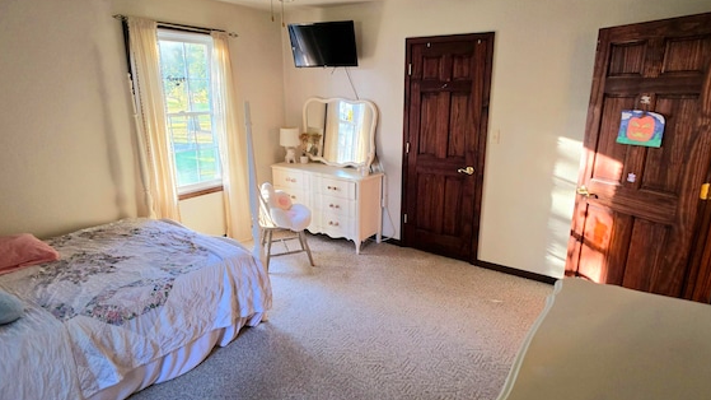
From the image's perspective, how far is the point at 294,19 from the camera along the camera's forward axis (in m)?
4.58

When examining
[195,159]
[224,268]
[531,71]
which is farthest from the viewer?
[195,159]

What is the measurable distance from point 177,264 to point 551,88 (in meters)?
3.03

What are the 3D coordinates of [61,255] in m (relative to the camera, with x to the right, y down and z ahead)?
(-1.92, 0.36, 2.67)

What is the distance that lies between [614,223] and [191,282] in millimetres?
2847

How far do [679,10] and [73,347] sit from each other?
3989 millimetres

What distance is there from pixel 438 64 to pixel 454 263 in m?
1.89

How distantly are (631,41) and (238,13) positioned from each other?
3461 millimetres

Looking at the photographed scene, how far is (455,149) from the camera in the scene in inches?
150

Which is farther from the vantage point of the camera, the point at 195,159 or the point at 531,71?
the point at 195,159

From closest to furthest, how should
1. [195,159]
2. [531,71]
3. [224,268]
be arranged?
[224,268] < [531,71] < [195,159]

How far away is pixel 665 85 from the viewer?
2437 mm

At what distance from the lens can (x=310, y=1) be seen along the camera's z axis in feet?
13.2

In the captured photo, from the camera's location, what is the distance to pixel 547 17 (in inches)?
123

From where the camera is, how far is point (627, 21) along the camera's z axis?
2.80 metres

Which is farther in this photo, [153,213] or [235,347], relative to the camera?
[153,213]

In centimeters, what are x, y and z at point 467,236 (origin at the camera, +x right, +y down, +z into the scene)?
(109, 35, 388)

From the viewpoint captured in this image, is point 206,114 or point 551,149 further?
point 206,114

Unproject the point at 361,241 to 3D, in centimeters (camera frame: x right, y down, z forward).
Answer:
(7, 43, 420)

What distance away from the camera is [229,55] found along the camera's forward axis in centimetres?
408

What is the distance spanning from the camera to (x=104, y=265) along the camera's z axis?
2496 mm

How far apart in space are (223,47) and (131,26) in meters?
0.84

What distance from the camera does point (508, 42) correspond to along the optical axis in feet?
11.0
